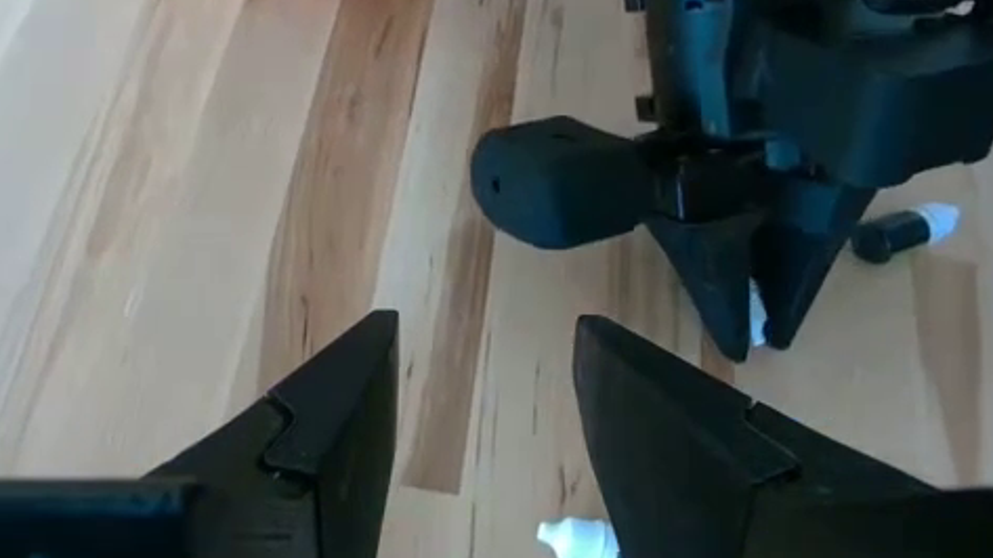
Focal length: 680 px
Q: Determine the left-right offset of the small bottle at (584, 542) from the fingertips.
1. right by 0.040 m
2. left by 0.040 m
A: 1
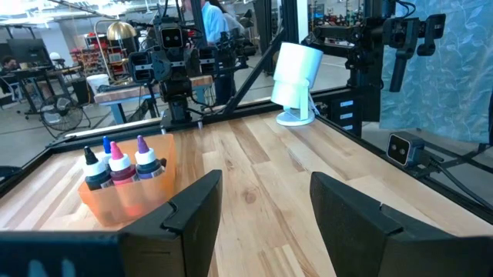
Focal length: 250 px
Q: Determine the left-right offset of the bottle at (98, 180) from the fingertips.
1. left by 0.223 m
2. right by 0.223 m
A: 1
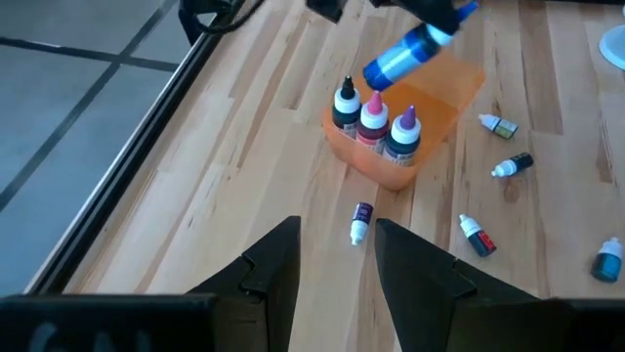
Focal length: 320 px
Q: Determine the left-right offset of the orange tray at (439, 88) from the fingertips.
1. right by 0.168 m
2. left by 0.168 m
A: 1
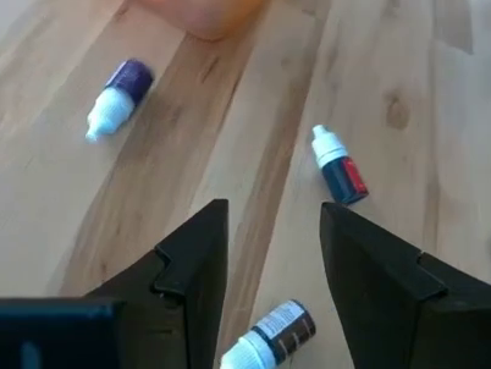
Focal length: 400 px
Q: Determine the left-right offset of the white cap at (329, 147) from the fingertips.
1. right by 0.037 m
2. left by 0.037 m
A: 1
